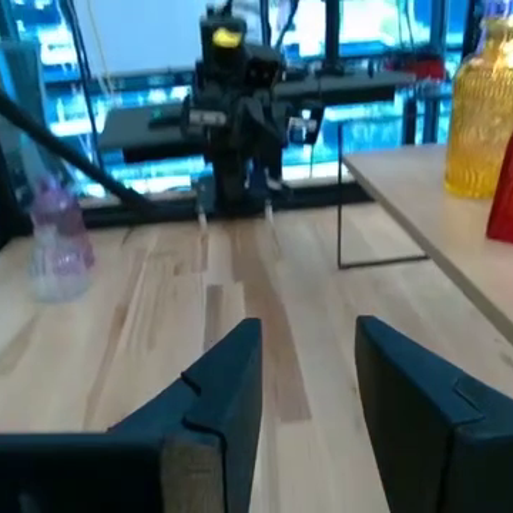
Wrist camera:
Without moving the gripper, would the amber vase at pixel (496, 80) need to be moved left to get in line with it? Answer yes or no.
Yes
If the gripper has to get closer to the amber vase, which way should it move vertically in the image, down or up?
Up
